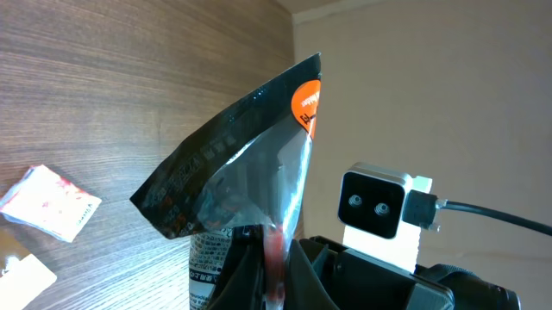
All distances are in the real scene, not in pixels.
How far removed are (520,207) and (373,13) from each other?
0.537 metres

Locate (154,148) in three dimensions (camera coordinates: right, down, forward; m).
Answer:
(-0.181, -0.010, 0.415)

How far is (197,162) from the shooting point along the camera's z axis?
0.299ft

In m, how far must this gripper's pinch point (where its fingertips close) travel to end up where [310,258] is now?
0.099

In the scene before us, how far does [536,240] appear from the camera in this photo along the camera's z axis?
56.8cm

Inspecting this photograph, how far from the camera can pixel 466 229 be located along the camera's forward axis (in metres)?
0.630

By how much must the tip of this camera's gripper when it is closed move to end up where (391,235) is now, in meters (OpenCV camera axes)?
(0.076, 0.019, 0.088)

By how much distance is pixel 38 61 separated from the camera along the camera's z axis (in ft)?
0.968

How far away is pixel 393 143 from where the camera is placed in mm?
684

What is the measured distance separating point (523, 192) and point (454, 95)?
0.789 feet

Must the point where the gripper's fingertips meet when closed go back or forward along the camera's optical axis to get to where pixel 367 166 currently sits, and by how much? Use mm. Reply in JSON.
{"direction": "forward", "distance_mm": 105}

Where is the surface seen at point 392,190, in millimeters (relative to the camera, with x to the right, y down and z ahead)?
(74, 23, 178)

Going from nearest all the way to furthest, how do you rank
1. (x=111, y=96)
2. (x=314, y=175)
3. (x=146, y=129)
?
(x=111, y=96) → (x=146, y=129) → (x=314, y=175)

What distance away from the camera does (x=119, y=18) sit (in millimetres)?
370

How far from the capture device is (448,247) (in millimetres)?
651

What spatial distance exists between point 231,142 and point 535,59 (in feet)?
2.310

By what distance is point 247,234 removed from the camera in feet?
0.301

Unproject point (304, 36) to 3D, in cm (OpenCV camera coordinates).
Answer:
(7.7, -33.1, 77.7)

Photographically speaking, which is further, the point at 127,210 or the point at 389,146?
the point at 389,146

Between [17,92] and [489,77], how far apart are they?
30.26 inches

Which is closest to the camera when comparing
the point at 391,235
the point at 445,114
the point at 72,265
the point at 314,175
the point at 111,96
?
the point at 391,235

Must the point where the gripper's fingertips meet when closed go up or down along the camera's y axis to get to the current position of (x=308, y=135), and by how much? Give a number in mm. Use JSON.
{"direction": "up", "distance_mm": 40}

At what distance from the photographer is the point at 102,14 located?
0.351 meters

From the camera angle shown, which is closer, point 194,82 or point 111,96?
point 111,96

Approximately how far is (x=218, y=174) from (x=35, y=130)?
0.316 meters

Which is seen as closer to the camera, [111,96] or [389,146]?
[111,96]

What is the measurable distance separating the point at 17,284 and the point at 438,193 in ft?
2.395
